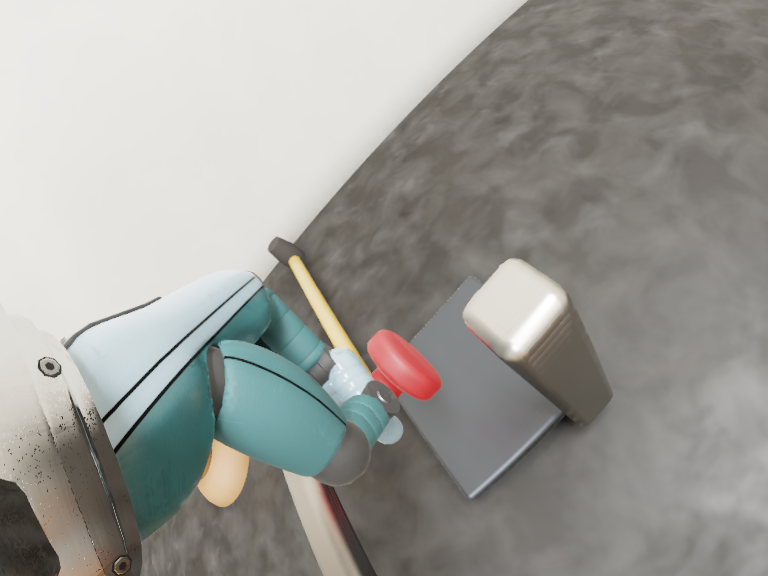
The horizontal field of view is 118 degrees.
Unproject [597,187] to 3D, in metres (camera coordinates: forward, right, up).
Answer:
(0.256, 0.170, 0.080)

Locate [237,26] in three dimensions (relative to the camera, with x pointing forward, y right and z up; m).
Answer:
(0.375, -0.191, 0.340)

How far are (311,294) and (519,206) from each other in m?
0.24

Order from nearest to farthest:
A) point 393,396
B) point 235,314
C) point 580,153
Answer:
point 235,314 → point 393,396 → point 580,153

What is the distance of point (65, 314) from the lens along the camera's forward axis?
17.21 inches

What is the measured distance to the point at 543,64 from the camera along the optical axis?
0.37m

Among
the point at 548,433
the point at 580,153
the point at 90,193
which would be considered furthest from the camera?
the point at 90,193

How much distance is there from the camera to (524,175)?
12.33 inches

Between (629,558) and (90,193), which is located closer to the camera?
(629,558)

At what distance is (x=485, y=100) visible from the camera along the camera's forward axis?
410 mm

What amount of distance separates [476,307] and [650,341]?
0.509 feet

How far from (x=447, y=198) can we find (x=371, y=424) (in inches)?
11.91

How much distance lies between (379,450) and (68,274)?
1.679ft

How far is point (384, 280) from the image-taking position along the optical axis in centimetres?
36.8

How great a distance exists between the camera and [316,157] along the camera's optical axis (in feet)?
1.70

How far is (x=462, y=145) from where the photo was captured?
1.292 ft

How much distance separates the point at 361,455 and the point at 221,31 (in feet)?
1.68

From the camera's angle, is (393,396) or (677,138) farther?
(677,138)

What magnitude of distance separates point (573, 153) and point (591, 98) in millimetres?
82

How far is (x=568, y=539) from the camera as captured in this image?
0.16m

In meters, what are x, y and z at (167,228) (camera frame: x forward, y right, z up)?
(0.467, -0.310, 0.085)

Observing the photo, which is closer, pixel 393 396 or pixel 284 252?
pixel 393 396

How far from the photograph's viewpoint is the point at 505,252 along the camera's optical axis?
0.948 ft
